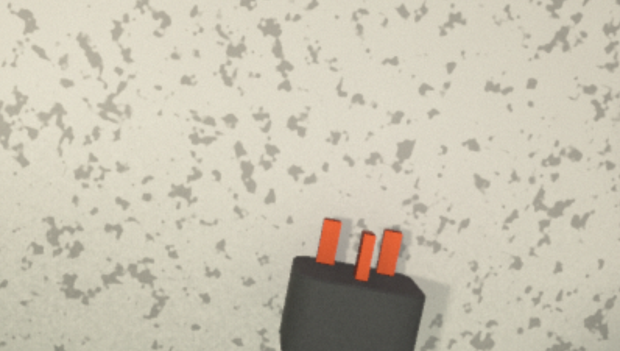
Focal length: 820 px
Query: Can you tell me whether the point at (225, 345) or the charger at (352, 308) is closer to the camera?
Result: The charger at (352, 308)
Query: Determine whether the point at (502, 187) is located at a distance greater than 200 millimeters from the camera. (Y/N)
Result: Y
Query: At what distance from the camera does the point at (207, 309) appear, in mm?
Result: Around 305 millimeters
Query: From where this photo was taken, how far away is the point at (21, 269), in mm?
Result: Around 300 millimeters
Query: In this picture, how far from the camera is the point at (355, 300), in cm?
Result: Around 27 centimeters
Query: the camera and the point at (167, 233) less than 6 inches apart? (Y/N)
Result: N
